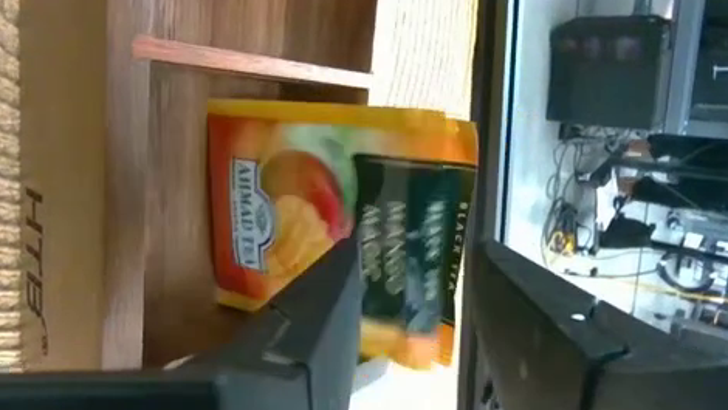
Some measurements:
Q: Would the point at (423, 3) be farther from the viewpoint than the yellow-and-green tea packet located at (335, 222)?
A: yes
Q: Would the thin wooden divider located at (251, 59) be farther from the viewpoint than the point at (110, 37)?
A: yes
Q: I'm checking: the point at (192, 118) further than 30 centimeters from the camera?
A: no
